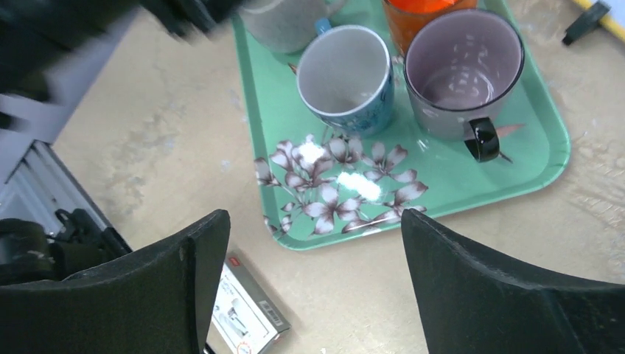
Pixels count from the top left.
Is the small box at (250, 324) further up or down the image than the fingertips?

down

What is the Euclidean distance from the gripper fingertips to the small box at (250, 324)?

around 233 millimetres

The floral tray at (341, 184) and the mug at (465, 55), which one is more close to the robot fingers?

the floral tray

